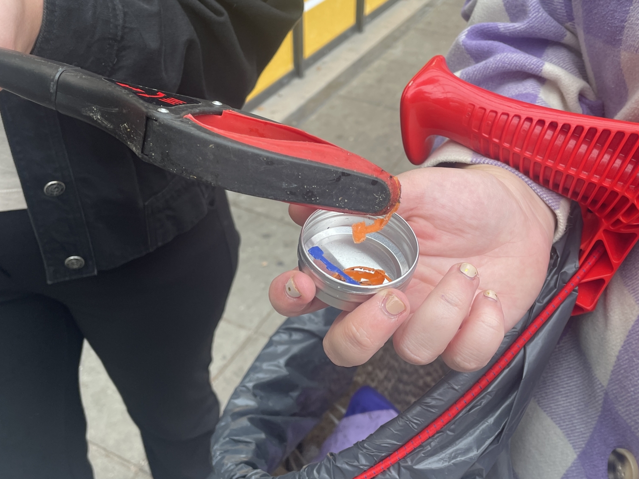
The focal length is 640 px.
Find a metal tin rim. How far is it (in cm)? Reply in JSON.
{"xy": [364, 286], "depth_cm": 25.2}
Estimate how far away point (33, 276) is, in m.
0.314
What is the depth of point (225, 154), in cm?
21.2
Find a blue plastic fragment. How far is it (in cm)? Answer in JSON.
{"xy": [329, 264], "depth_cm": 28.8}
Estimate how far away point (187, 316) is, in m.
0.368
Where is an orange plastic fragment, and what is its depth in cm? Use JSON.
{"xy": [365, 275], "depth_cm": 29.0}
